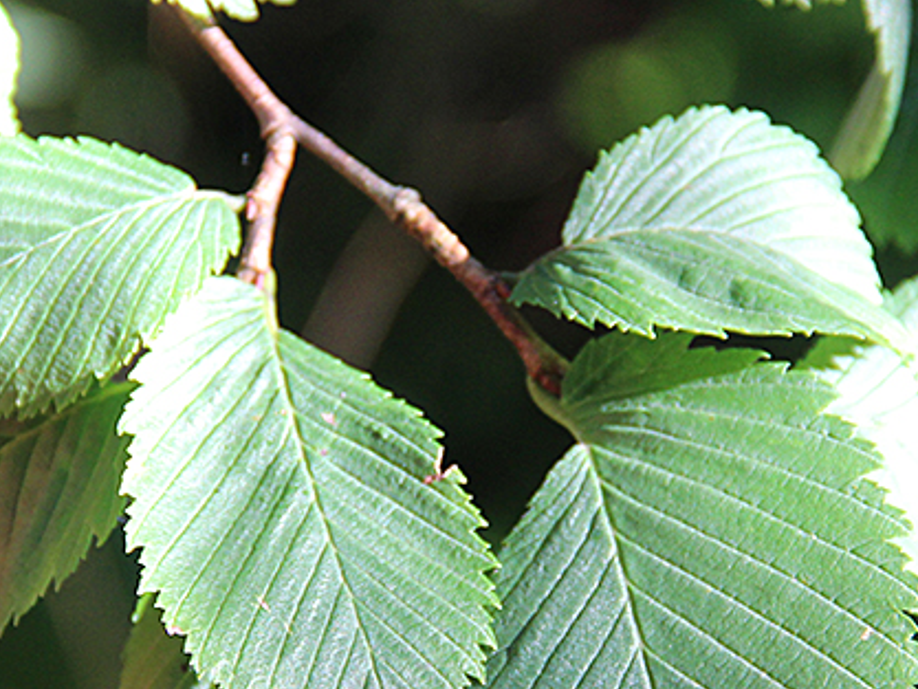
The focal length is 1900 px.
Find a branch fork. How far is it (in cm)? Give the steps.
Location: (377, 192)
Opposite edges: (183, 20), (562, 373)
Size in the image = sqrt((562 - 183)**2 + (373 - 20)**2) = 518 px
True size ~ 6.6 cm
Depth = focal length * true size / size in the image = 1900 * 6.6 / 518 = 24.2 cm
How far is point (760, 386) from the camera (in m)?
0.231
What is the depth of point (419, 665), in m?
0.207
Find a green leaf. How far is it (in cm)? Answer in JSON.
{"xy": [696, 687], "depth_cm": 21.9}
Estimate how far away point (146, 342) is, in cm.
21.8
